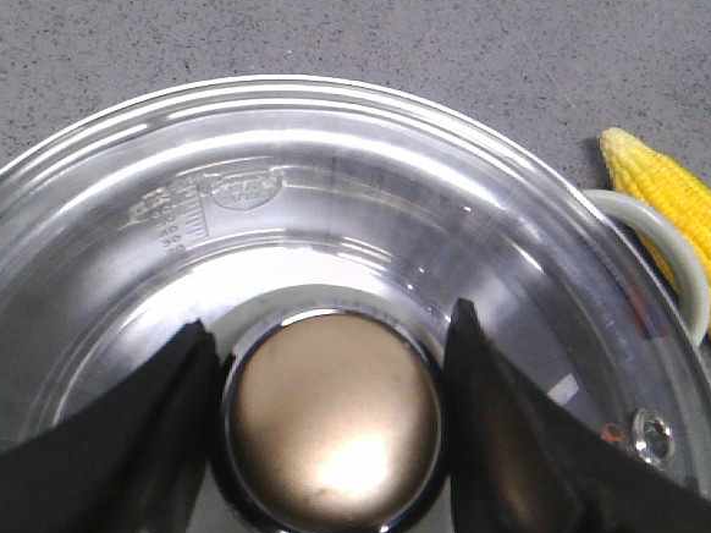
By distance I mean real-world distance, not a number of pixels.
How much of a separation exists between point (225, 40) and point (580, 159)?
24.3 cm

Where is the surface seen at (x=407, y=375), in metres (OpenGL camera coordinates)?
(0.009, -0.020, -0.110)

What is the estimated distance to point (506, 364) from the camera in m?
0.101

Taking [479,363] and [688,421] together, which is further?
[688,421]

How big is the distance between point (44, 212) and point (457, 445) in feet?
0.484

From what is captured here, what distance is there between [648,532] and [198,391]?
70mm

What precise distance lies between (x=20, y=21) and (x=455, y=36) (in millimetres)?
284

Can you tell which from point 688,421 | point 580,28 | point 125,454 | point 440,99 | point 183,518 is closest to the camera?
point 125,454

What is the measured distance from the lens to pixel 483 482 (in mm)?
98

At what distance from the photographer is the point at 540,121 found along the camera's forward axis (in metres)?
0.395

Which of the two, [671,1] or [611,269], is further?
[671,1]

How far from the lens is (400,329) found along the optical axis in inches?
4.55

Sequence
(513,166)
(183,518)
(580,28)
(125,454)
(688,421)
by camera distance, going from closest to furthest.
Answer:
1. (125,454)
2. (183,518)
3. (688,421)
4. (513,166)
5. (580,28)

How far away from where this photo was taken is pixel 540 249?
0.211 metres

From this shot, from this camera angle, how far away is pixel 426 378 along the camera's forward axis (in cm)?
11.2

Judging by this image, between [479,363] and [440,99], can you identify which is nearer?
[479,363]

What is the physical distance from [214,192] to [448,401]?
0.439 ft

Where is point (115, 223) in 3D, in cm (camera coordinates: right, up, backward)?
(-8.2, 1.5, -20.4)

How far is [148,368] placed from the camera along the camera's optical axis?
9.6cm

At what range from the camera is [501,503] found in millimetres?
91

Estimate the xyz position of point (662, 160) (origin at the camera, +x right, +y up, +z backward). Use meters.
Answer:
(0.176, 0.061, -0.348)

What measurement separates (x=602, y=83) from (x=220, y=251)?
0.307 meters

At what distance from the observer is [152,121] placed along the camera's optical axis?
19.6 centimetres
